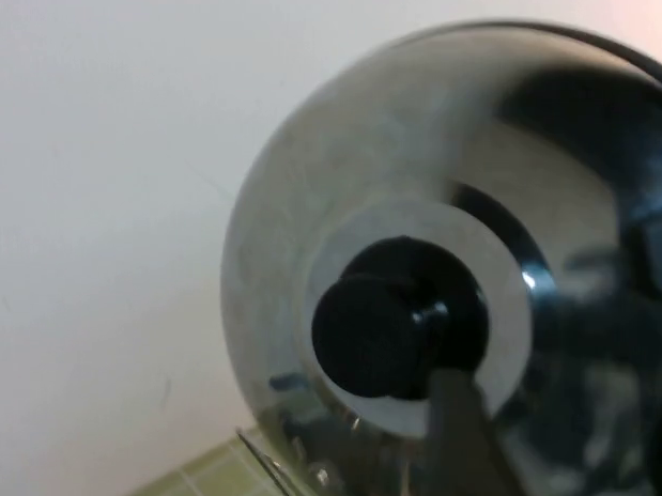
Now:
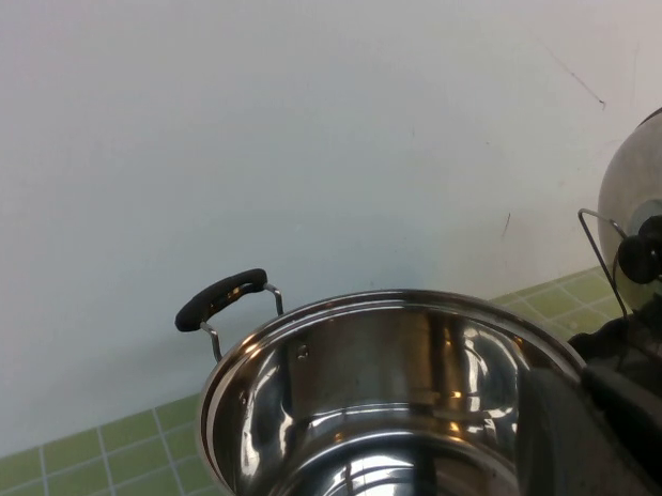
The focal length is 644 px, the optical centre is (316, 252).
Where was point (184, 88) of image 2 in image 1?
out of view
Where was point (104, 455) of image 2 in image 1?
out of view
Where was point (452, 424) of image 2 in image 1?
out of view
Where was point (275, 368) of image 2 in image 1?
out of view
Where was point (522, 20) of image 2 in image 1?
[157, 173]
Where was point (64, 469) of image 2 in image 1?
out of view
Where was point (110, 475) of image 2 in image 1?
out of view
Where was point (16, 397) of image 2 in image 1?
out of view
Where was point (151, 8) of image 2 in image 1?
out of view
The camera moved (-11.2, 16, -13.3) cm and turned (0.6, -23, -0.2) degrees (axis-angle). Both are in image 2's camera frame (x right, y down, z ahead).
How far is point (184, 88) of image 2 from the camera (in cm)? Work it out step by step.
Same point in image 1: out of view, so can't triangulate
Depth ≈ 51.1 cm
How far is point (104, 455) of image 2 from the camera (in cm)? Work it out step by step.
Same point in image 1: out of view, so can't triangulate
Depth ≈ 58.1 cm
